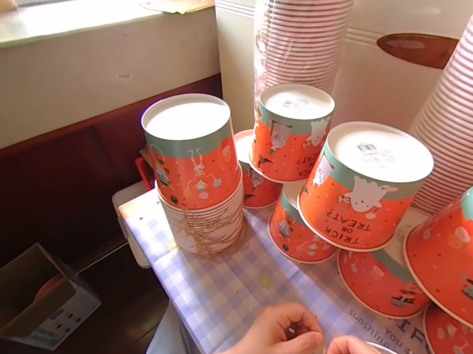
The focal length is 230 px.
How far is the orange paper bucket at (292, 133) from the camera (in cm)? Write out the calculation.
Edges: (302, 84), (280, 183)
Physical span: about 19.8 cm
Span in pixels = sqrt((302 - 280)^2 + (183 - 84)^2) = 101 px
Distance = focal length * physical span / span in pixels = 230 * 19.8 / 101 = 45.1 cm
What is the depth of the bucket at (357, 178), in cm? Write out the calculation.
Edges: (392, 127), (333, 245)
Physical span: about 20.3 cm
Span in pixels = sqrt((392 - 333)^2 + (245 - 127)^2) = 132 px
Distance = focal length * physical span / span in pixels = 230 * 20.3 / 132 = 35.4 cm
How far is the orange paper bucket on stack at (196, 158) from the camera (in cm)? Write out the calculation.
Edges: (179, 94), (208, 207)
Physical span: about 19.3 cm
Span in pixels = sqrt((208 - 179)^2 + (207 - 94)^2) = 117 px
Distance = focal length * physical span / span in pixels = 230 * 19.3 / 117 = 37.9 cm
